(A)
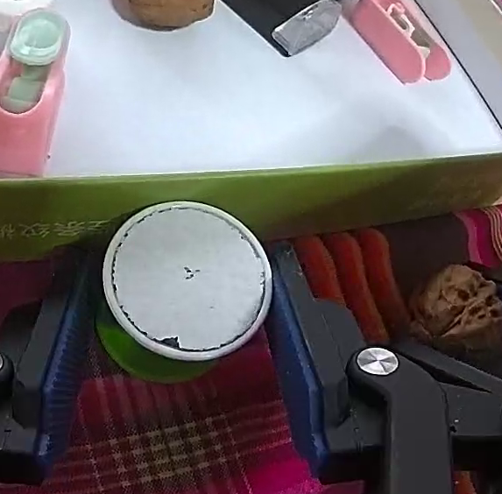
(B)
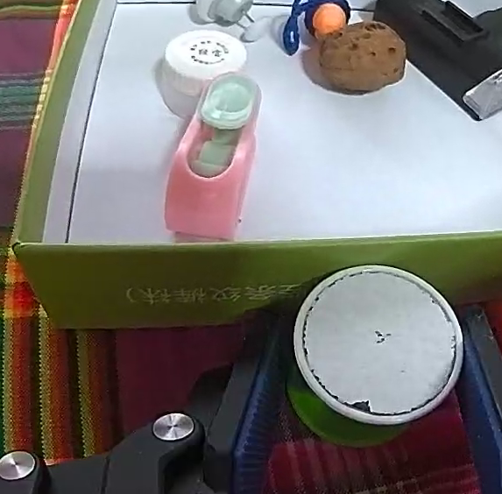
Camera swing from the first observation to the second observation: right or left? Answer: Left
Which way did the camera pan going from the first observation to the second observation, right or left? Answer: Left
